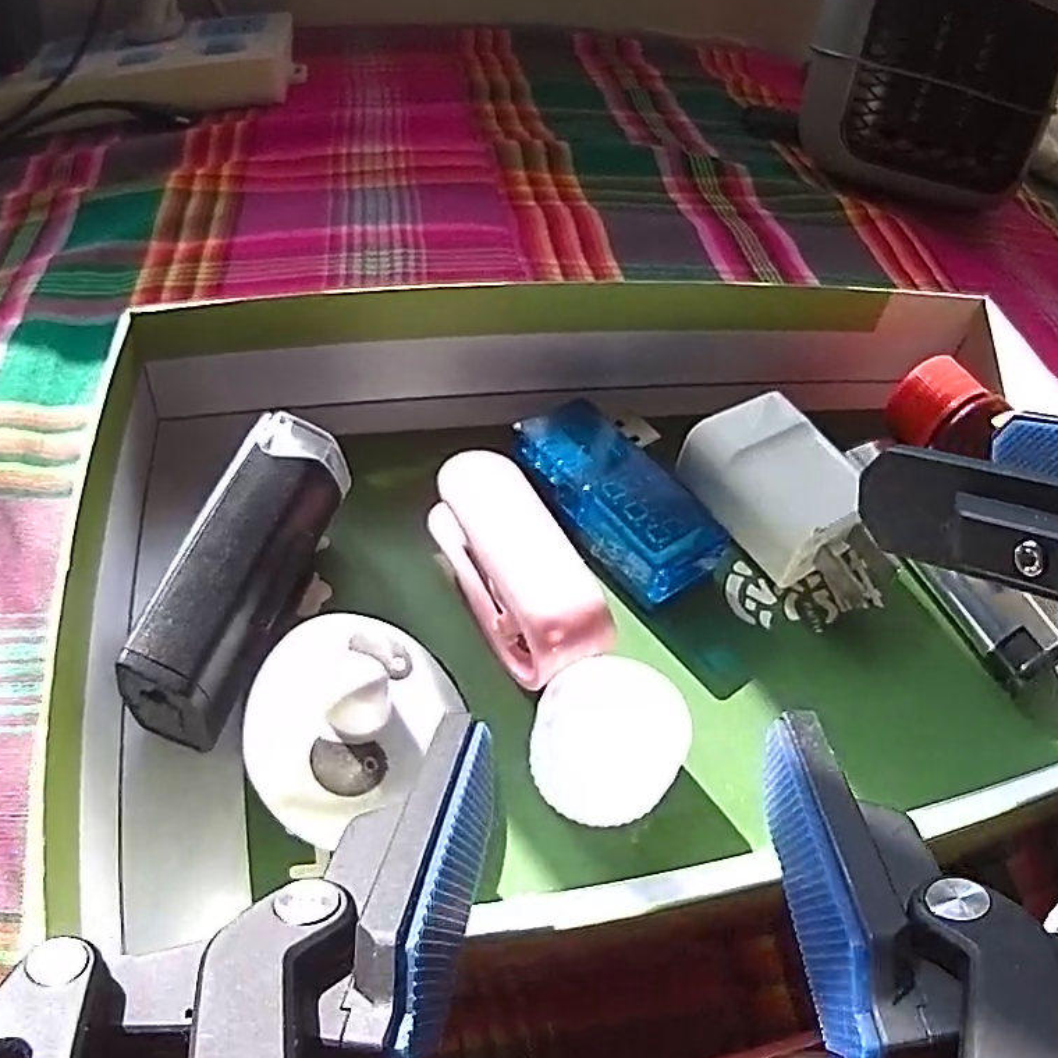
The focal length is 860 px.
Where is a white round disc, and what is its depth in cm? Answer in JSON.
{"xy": [613, 734], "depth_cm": 14.8}
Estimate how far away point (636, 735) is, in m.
0.15
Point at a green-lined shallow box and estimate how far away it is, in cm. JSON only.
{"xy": [156, 841], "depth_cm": 13.1}
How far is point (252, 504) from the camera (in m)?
0.15
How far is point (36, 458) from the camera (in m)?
0.18
